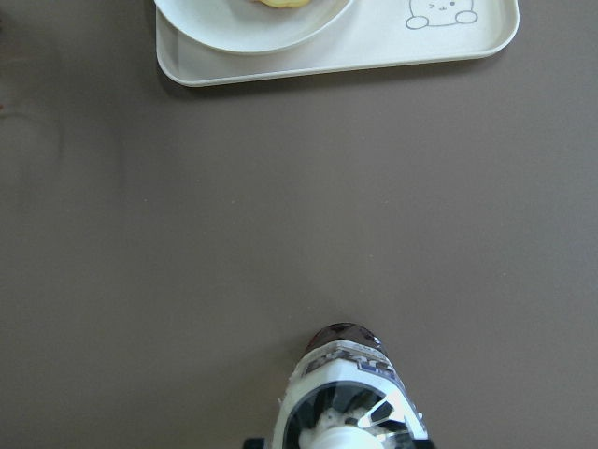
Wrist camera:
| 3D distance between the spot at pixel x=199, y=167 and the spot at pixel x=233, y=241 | 7.1 cm |
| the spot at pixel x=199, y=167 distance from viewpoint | 37.3 cm |
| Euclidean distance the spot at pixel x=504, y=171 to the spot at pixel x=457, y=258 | 8.1 cm |
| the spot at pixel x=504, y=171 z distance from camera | 34.9 cm |
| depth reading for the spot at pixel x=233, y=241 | 36.2 cm |
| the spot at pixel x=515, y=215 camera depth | 34.4 cm |
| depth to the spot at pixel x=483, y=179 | 35.0 cm |
